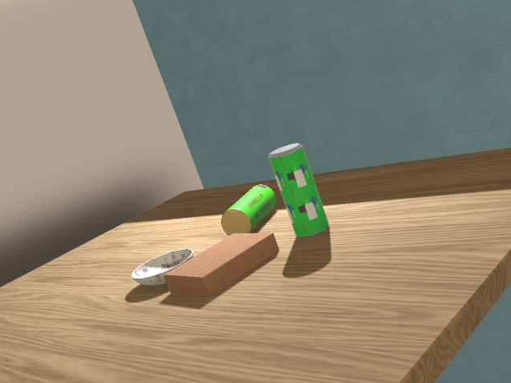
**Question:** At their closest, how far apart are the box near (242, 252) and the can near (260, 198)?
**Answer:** About 5 cm.

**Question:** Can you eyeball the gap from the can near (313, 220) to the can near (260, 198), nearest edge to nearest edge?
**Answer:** About 10 cm.

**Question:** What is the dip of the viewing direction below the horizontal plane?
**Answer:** About 12°.

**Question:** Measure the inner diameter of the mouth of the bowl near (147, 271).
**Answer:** About 9 cm.

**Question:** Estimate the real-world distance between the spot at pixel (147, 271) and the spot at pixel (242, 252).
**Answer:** About 20 cm.

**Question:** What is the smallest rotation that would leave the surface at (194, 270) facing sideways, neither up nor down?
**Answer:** About 90°.

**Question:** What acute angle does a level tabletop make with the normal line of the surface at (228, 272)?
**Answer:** About 0°.

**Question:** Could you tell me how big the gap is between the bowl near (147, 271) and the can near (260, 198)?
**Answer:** About 8 cm.

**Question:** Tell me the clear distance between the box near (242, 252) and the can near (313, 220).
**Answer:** About 4 cm.

